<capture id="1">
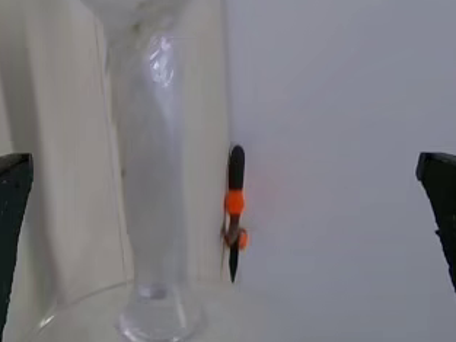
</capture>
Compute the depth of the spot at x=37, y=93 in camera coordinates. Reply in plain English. The z-distance from the camera to the spot at x=37, y=93 is 12.8 cm.
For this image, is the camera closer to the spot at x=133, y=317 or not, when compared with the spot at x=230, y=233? yes
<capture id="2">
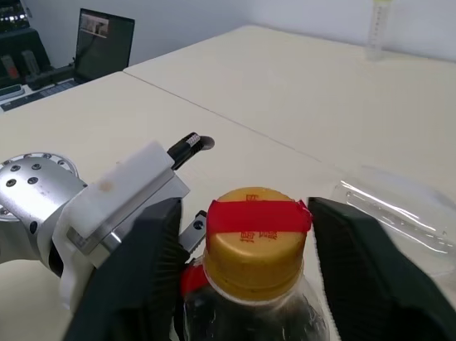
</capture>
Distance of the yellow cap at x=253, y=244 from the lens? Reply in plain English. The yellow cap at x=253, y=244 appears at a camera distance of 8.5 cm.
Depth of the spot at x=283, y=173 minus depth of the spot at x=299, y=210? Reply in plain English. The distance from the camera to the spot at x=283, y=173 exceeds that to the spot at x=299, y=210 by 28.4 cm.
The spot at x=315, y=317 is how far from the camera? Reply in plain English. The distance between the lens and the spot at x=315, y=317 is 11.1 cm.
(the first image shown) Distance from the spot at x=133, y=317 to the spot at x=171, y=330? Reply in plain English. Measured in 3D, the distance from the spot at x=171, y=330 to the spot at x=133, y=317 is 0.9 cm.
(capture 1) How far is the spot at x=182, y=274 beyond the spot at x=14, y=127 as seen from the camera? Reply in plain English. With the spot at x=14, y=127 set to zero depth, the spot at x=182, y=274 sits at 2.6 cm.
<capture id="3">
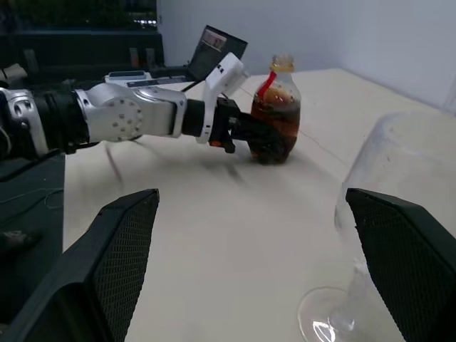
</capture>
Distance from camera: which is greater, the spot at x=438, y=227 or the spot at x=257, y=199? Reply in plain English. Depth comparison of the spot at x=438, y=227 and the spot at x=257, y=199: the farther is the spot at x=257, y=199.
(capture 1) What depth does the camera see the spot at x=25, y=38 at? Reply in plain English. The spot at x=25, y=38 appears at a camera distance of 12.1 cm.
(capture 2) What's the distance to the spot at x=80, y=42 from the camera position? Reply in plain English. The camera's distance to the spot at x=80, y=42 comes out to 100.1 cm.
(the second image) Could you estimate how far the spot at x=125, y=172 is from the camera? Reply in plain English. The camera's distance to the spot at x=125, y=172 comes out to 12.5 cm.
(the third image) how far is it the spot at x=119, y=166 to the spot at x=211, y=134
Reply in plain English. As the crow flies, the spot at x=119, y=166 to the spot at x=211, y=134 is 13.8 cm.
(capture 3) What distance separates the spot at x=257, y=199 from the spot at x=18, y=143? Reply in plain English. A string stretched from the spot at x=257, y=199 to the spot at x=18, y=143 would measure 26.8 cm.
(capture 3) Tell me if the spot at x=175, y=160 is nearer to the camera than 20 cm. no
